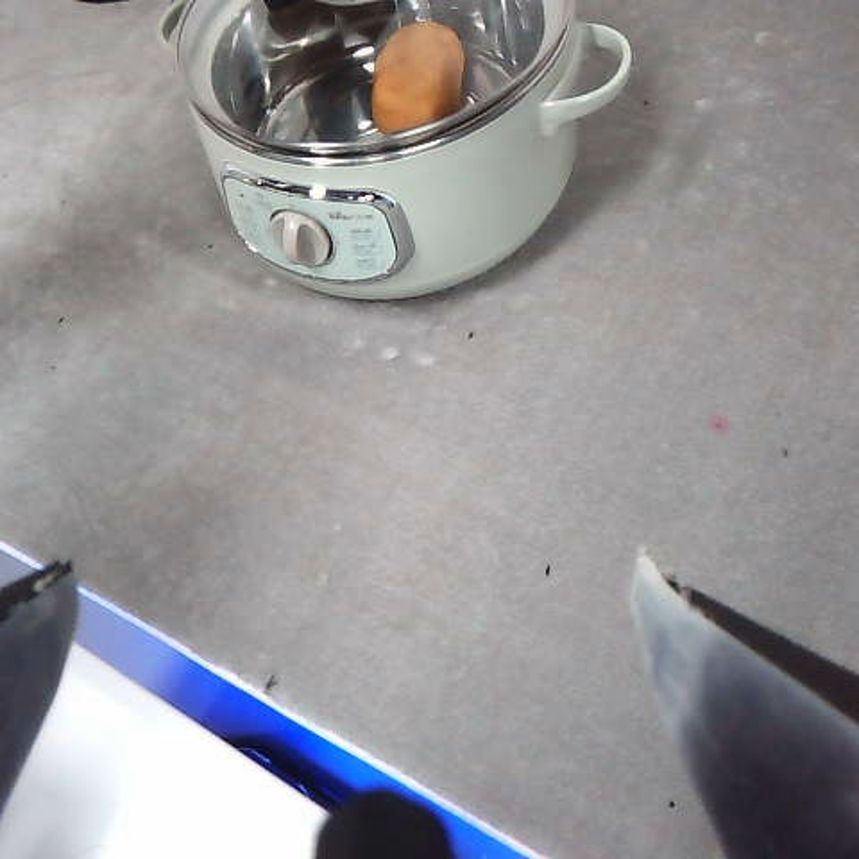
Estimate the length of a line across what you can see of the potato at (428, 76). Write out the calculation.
Physical size ≈ 5.8 cm
Opposite edges: (373, 76), (462, 76)
Apparent size = 462 - 373 = 89 px
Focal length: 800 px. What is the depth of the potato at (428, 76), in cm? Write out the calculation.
Depth = focal length * physical size / apparent size = 800 * 5.8 / 89 = 52.1 cm
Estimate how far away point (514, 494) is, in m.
0.465
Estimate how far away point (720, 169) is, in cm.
55.6
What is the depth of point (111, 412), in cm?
54.0
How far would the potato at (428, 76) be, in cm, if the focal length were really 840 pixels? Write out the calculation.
Depth = focal length * physical size / apparent size = 840 * 5.8 / 89 = 54.7 cm
